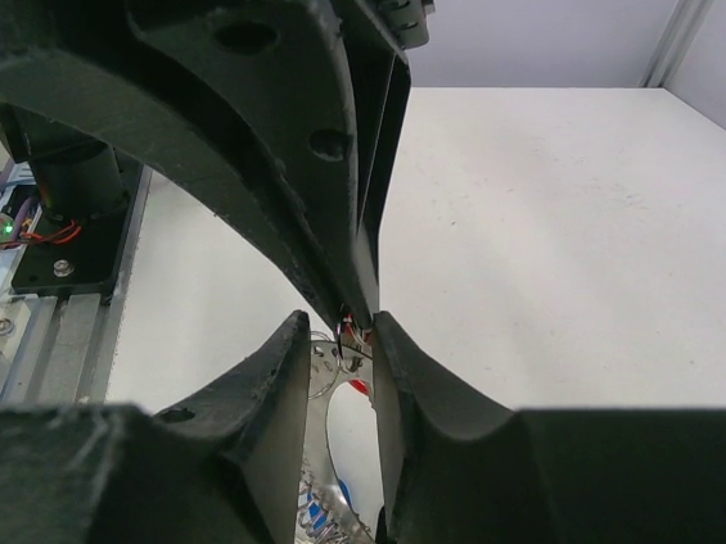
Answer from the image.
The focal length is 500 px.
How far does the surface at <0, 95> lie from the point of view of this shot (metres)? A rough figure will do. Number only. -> 0.07
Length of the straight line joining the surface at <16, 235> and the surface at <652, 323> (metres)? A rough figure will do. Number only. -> 0.51
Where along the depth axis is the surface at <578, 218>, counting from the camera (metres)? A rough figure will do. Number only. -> 0.48
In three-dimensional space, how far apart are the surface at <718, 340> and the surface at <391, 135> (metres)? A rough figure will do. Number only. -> 0.36
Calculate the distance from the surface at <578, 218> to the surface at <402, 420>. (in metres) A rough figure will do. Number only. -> 0.45
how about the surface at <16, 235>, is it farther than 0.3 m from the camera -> yes
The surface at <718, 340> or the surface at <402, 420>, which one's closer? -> surface at <402, 420>
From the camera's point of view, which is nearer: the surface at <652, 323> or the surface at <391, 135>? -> surface at <391, 135>
